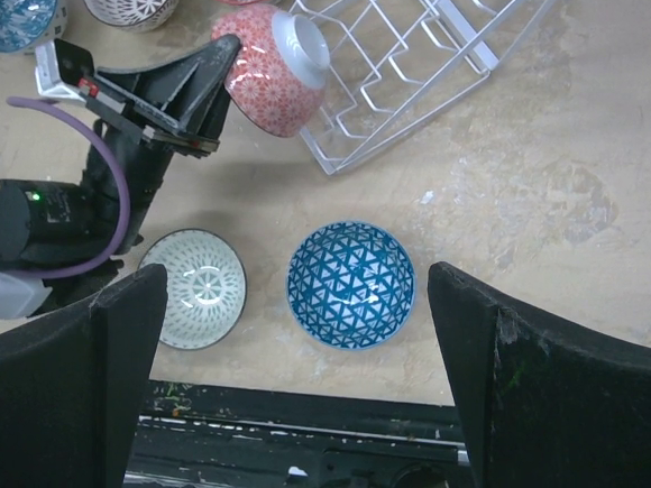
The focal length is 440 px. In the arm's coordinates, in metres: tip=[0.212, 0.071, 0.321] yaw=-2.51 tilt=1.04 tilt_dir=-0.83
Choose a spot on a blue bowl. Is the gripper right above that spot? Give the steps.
Blue bowl: pixel (350, 277)
Going straight down, the gripper lands at: (353, 280)
Offset right in the picture ≈ -0.003 m
Offset up in the picture ≈ 0.003 m
Picture right, in the arm's axes = (cos(yaw), sin(yaw)) = (cos(-2.51), sin(-2.51)) = (-0.807, -0.590)
Picture up, in the arm's axes = (-sin(yaw), cos(yaw)) = (0.590, -0.807)
Move = offset right × picture right + offset up × picture up = -0.003 × (-0.807, -0.590) + 0.003 × (0.590, -0.807) = (0.004, -0.001) m
New position = tip + move = (0.212, 0.071) + (0.004, -0.001) = (0.216, 0.070) m
Distance to move = √(0.004² + (-0.001)²) = 0.004 m
Lined up (within 0.02 m)? 0.004 < 0.02, so yes
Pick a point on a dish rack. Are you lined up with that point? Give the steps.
Dish rack: pixel (418, 25)
Going straight down, the gripper lands at: (353, 280)
Offset right in the picture ≈ 0.074 m
Offset up in the picture ≈ 0.273 m
Picture right, in the arm's axes = (cos(yaw), sin(yaw)) = (cos(-2.51), sin(-2.51)) = (-0.807, -0.590)
Picture up, in the arm's axes = (-sin(yaw), cos(yaw)) = (0.590, -0.807)
Move = offset right × picture right + offset up × picture up = 0.074 × (-0.807, -0.590) + 0.273 × (0.590, -0.807) = (0.101, -0.264) m
New position = tip + move = (0.212, 0.071) + (0.101, -0.264) = (0.313, -0.193) m
Distance to move = √(0.101² + (-0.264)²) = 0.283 m
Lined up (within 0.02 m)? 0.283 ≥ 0.02, so no
